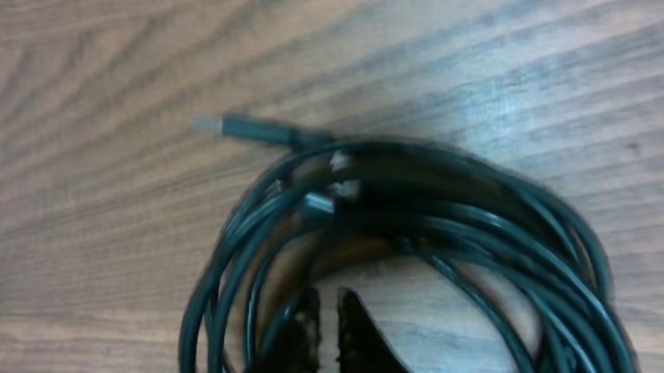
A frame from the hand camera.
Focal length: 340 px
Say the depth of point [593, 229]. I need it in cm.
10.6

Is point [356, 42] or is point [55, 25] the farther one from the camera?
point [55, 25]

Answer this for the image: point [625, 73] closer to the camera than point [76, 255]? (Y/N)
Y

